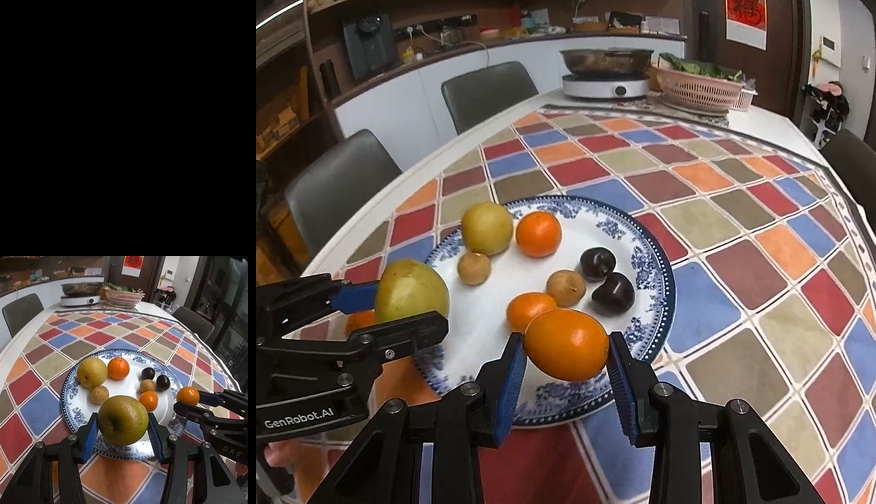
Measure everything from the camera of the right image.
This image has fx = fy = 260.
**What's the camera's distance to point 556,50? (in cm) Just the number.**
147.4

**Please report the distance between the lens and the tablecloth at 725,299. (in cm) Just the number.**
18.2

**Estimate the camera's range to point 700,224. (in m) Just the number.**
0.246

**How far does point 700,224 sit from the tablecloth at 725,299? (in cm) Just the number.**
9.3

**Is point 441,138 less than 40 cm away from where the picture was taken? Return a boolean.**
false

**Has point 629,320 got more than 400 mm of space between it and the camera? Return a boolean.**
false

